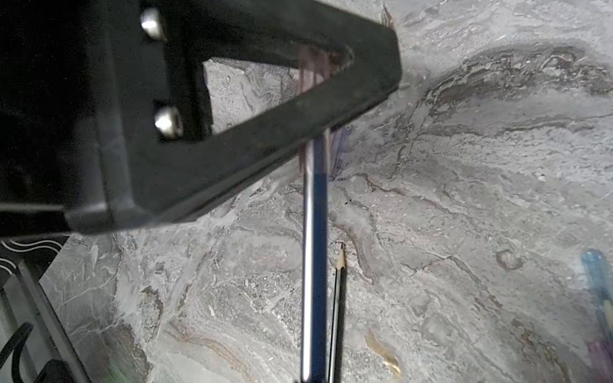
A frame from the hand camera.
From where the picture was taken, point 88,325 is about 37.3 cm away.
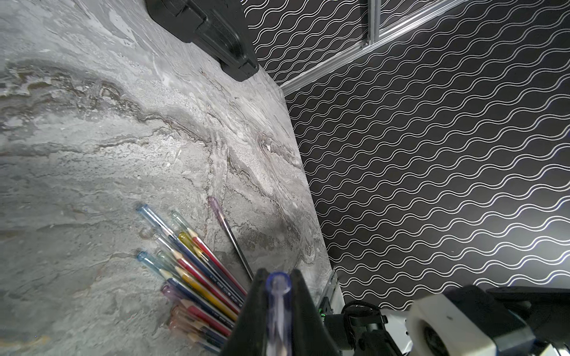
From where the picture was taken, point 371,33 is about 71.7 cm away.
